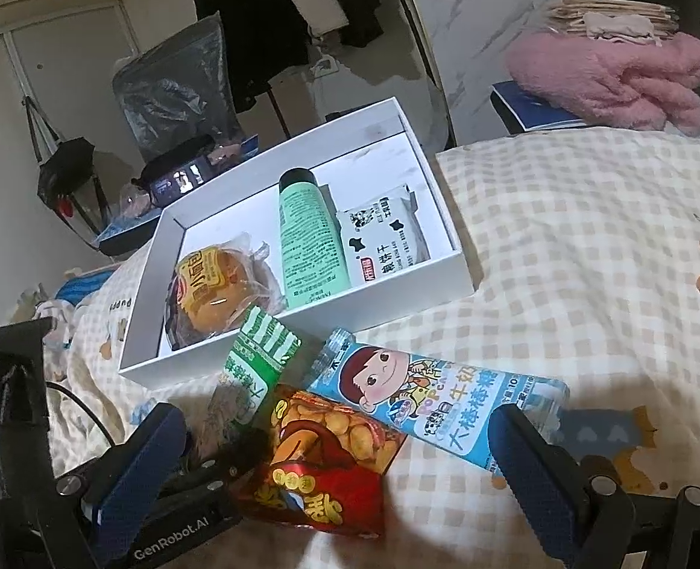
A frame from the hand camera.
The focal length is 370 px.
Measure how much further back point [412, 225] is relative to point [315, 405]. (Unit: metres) 0.047 m
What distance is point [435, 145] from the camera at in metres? 1.431 m
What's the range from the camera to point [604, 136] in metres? 0.222 m
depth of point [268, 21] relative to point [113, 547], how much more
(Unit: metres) 1.174 m
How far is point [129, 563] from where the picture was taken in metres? 0.088 m
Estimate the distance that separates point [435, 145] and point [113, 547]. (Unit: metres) 1.566 m
